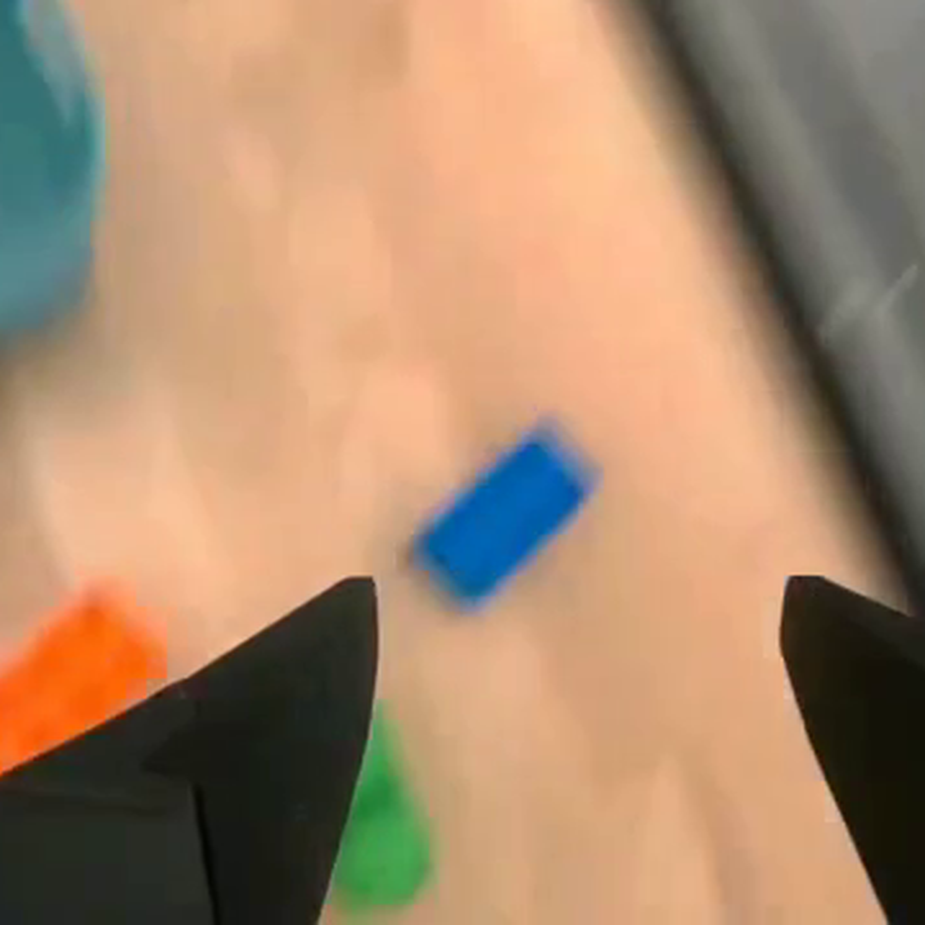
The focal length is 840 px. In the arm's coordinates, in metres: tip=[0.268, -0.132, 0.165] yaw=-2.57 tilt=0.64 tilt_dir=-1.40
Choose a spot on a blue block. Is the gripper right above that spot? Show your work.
Blue block: at (504, 515)
Where the gripper would land: (383, 639)
Gap right in the picture ≈ 0.038 m
Gap up in the picture ≈ 0.041 m
Picture right, in the arm's axes = (cos(yaw), sin(yaw)) = (cos(-2.57), sin(-2.57)) = (-0.841, -0.541)
Picture up, in the arm's axes = (-sin(yaw), cos(yaw)) = (0.541, -0.841)
Move = gap right × picture right + gap up × picture up = 0.038 × (-0.841, -0.541) + 0.041 × (0.541, -0.841) = (-0.010, -0.055) m
New position = tip + move = (0.268, -0.132) + (-0.010, -0.055) = (0.258, -0.187) m
Distance to move = √((-0.010)² + (-0.055)²) = 0.056 m
Lined up (within 0.02 m)? 0.056 ≥ 0.02, so no
